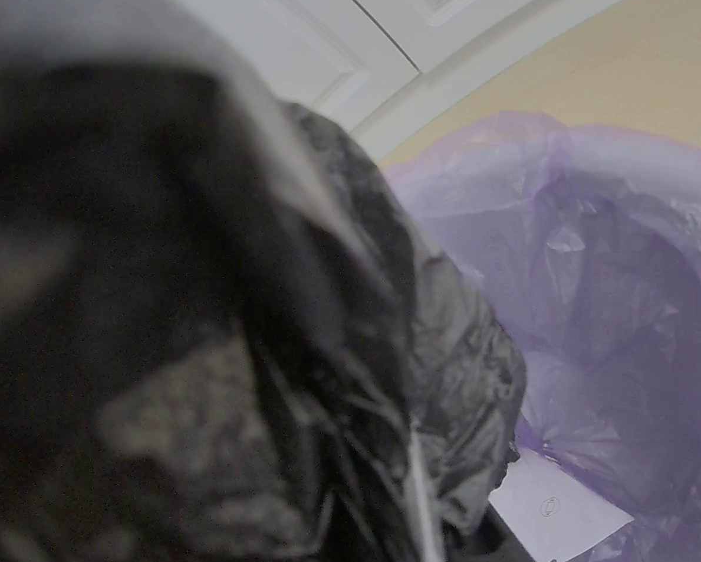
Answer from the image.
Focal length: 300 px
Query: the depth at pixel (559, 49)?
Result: around 30.2 centimetres
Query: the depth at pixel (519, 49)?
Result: around 33.3 centimetres
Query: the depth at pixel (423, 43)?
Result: around 32.8 centimetres
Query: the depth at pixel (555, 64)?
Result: around 30.4 centimetres
